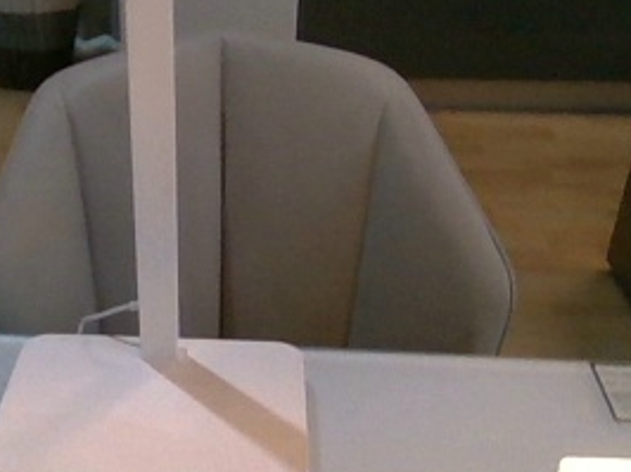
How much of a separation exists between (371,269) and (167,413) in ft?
1.070

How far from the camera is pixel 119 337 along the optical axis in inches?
29.03

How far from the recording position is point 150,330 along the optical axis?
692mm

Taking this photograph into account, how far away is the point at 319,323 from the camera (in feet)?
3.182

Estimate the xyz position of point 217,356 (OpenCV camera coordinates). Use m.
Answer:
(-0.077, 0.094, 0.732)

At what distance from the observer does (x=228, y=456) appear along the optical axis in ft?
2.064

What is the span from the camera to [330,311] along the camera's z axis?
964 mm

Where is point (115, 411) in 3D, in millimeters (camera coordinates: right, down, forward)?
(-143, 126, 661)

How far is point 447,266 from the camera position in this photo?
877 millimetres

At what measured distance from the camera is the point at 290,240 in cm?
95.1

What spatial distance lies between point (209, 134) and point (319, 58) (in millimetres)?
125

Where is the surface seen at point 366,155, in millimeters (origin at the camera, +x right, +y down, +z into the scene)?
(45, -74, 917)

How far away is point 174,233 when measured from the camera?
0.653 metres

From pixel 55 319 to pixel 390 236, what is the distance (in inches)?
12.93

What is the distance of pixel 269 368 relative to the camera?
72.2 centimetres
